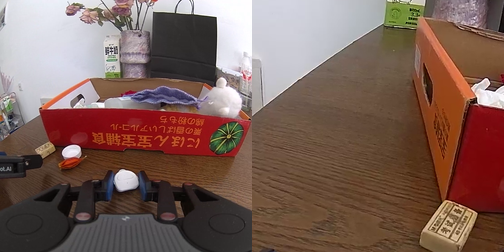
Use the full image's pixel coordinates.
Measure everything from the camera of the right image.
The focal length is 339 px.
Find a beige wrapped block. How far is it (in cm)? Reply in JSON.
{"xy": [449, 229], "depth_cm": 17.3}
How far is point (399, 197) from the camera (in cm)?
20.9
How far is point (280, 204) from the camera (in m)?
0.191
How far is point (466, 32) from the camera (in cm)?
34.8
